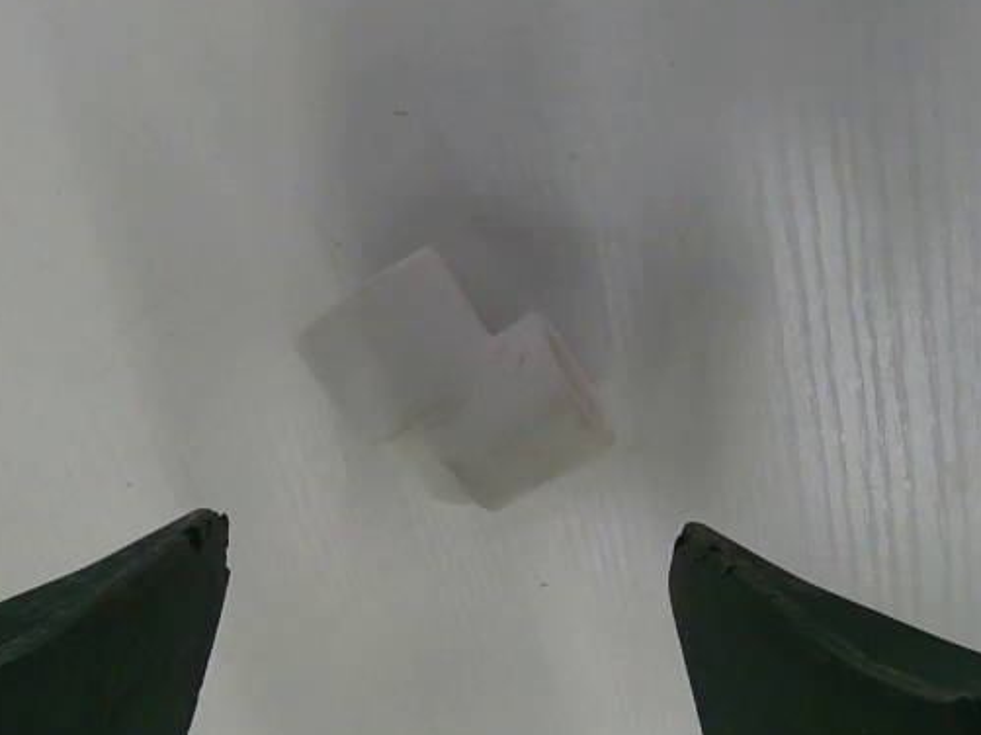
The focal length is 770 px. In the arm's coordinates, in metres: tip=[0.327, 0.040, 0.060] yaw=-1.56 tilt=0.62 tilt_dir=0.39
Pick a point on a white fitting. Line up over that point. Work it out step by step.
White fitting: pixel (487, 411)
Going straight down, the gripper lands at: (466, 504)
Gap right in the picture ≈ 0.004 m
Gap up in the picture ≈ 0.022 m
Picture right, in the arm's axes = (cos(yaw), sin(yaw)) = (cos(-1.56), sin(-1.56)) = (0.011, -1.000)
Picture up, in the arm's axes = (-sin(yaw), cos(yaw)) = (1.000, 0.011)
Move = gap right × picture right + gap up × picture up = 0.004 × (0.011, -1.000) + 0.022 × (1.000, 0.011) = (0.022, -0.004) m
Goal = tip + move = (0.327, 0.040) + (0.022, -0.004) = (0.349, 0.036) m
Length of the move = √(0.022² + (-0.004)²) = 0.022 m
Already lined up (within 0.02 m)? 0.022 ≥ 0.02, so no
